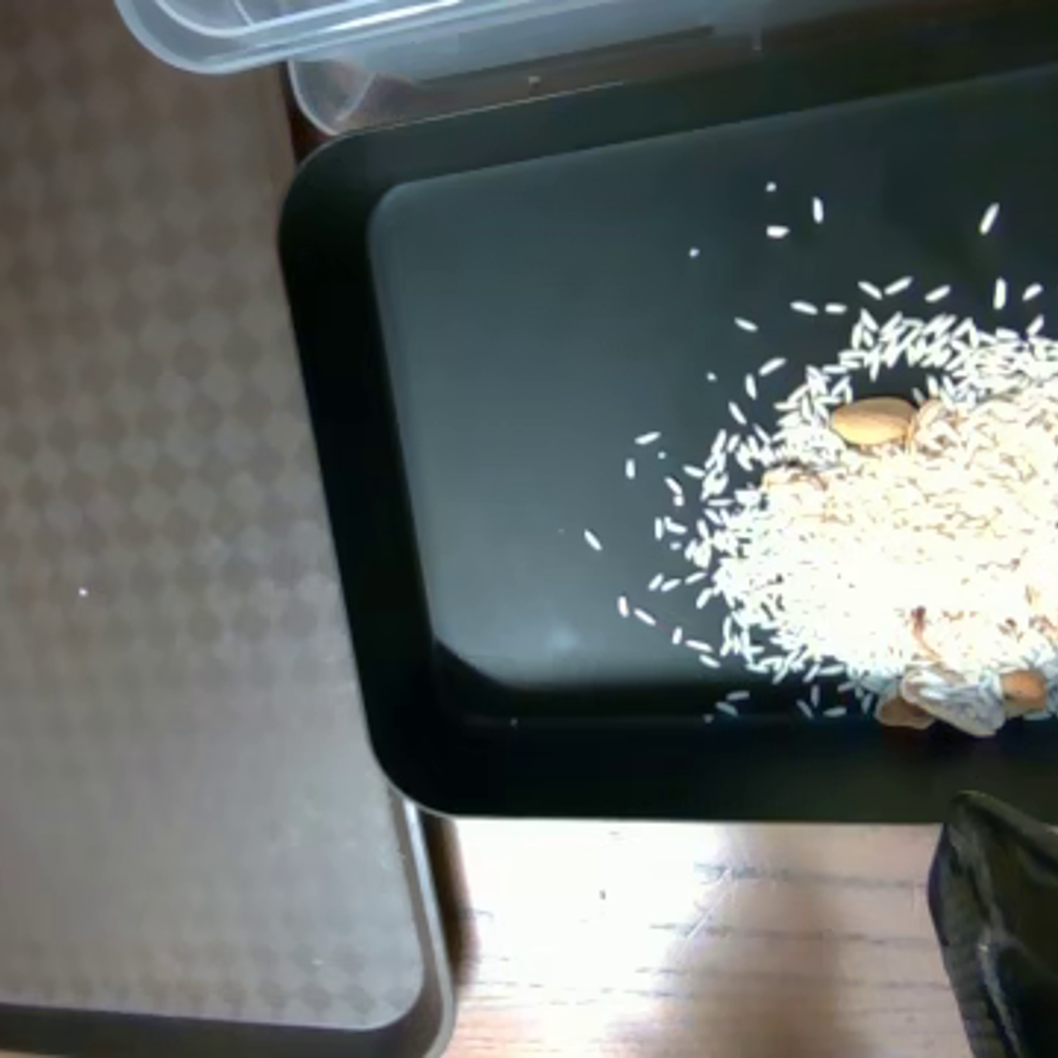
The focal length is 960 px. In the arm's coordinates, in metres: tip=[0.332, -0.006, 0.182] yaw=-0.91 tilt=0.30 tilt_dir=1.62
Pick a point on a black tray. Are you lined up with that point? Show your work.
Black tray: pixel (512, 318)
Spot straight below the gripper: (615, 480)
Offset right in the image ≈ -0.031 m
Offset up in the image ≈ 0.045 m
Image right, in the arm's axes = (cos(yaw), sin(yaw)) = (cos(-0.91), sin(-0.91)) = (0.614, -0.790)
Image up, in the arm's axes = (-sin(yaw), cos(yaw)) = (0.790, 0.614)
Move = offset right × image right + offset up × image up = -0.031 × (0.614, -0.790) + 0.045 × (0.790, 0.614) = (0.017, 0.052) m
New position = tip + move = (0.332, -0.006) + (0.017, 0.052) = (0.349, 0.046) m
Distance to move = √(0.017² + 0.052²) = 0.055 m
Lined up (within 0.02 m)? 0.055 ≥ 0.02, so no
